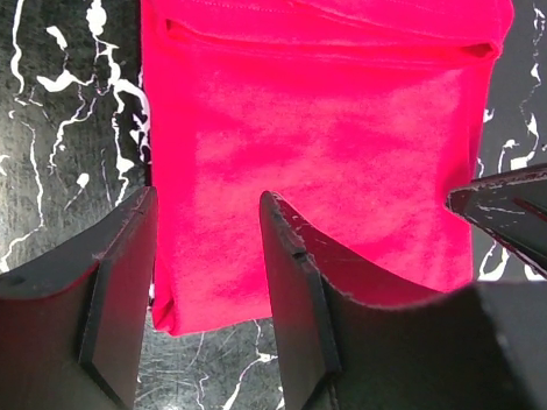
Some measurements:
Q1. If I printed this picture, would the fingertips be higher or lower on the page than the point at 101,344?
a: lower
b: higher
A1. b

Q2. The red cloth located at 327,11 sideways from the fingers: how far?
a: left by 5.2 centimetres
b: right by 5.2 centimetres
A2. b

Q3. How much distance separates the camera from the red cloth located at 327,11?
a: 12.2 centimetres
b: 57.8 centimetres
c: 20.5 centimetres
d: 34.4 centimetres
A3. c

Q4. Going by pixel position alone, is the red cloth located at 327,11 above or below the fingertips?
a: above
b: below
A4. a

